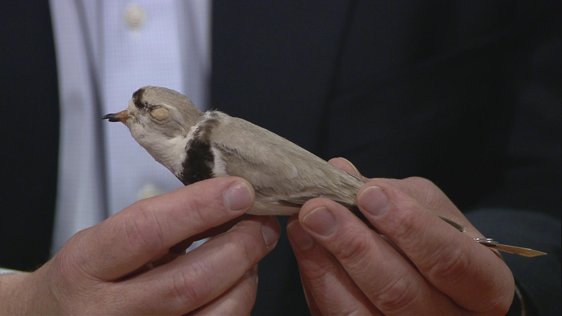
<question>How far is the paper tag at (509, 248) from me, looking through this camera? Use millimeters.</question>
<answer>about 201 mm</answer>
